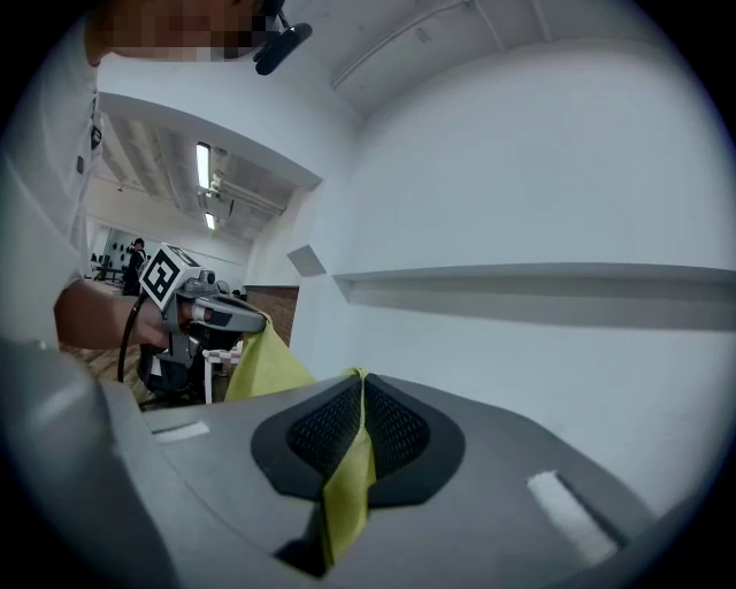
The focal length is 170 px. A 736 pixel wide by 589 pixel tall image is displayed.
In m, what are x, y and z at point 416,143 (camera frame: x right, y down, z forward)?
(0.271, -0.798, 0.747)

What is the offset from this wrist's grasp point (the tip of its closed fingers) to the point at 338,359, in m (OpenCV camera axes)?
(-0.178, 0.400, 0.981)

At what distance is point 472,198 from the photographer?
0.507 meters

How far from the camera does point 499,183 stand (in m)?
0.439

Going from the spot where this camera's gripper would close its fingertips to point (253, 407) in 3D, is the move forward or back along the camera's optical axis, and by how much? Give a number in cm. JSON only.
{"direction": "back", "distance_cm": 4.6}

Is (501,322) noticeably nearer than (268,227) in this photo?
Yes

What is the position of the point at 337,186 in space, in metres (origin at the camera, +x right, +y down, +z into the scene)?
(-0.199, -0.708, 1.067)

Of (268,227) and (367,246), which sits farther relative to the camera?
(268,227)

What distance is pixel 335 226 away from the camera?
1064 millimetres

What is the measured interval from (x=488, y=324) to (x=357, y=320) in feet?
2.326

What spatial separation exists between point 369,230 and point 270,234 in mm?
3175

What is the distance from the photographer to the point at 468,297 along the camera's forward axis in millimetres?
611

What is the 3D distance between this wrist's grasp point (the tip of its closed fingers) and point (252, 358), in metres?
0.188

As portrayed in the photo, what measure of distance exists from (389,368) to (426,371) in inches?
7.81

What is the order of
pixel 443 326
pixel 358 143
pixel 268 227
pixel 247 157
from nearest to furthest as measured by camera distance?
1. pixel 443 326
2. pixel 247 157
3. pixel 358 143
4. pixel 268 227

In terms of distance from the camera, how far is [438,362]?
641 mm

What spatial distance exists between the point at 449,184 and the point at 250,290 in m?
5.651

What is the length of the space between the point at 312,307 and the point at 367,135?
1474 mm

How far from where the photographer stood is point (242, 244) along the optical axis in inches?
204.27

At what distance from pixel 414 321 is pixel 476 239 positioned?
0.433m

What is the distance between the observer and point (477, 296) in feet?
1.923

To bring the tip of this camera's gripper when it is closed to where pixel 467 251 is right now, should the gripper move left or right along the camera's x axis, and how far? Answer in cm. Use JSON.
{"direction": "right", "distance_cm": 32.6}

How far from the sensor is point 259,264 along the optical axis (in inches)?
134.74

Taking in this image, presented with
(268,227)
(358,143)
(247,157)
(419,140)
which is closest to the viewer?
(419,140)

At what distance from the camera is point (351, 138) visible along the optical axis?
1.229m

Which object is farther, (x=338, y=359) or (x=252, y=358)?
(x=338, y=359)

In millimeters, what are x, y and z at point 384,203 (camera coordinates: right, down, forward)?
(92, -451, 829)
